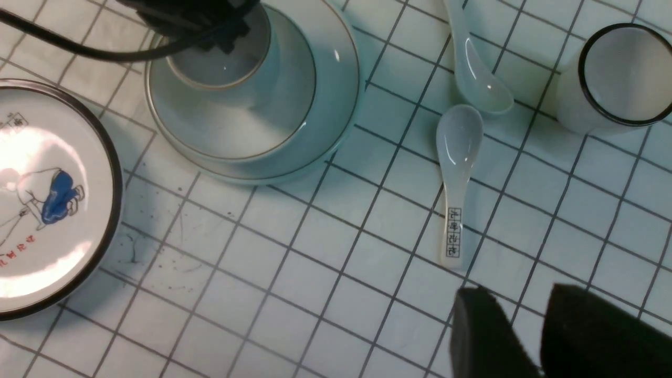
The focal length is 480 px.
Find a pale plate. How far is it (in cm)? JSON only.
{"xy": [325, 125], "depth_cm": 39.9}
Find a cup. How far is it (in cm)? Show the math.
Position in the image: (615, 85)
Edge pixels: (613, 24), (613, 133)
Apparent size = 133 - 24 = 109 px
Actual size ~ 7.9 cm
Distance from the camera = focal length * actual size / apparent size = 480 * 7.9 / 109 = 34.8 cm
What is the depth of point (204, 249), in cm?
39.4
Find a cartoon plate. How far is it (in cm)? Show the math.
Position in the image: (61, 185)
Edge pixels: (61, 91), (61, 299)
Apparent size = 299 - 91 = 208 px
Actual size ~ 16.6 cm
Distance from the camera = focal length * actual size / apparent size = 480 * 16.6 / 208 = 38.3 cm
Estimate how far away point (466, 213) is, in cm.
40.6
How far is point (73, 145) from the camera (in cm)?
39.5
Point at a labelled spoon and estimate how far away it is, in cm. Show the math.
Position in the image: (460, 122)
Edge pixels: (441, 263), (463, 105)
Apparent size = sqrt((463 - 441)**2 + (263 - 105)**2) = 160 px
Actual size ~ 13.3 cm
Distance from the camera = focal length * actual size / apparent size = 480 * 13.3 / 160 = 39.9 cm
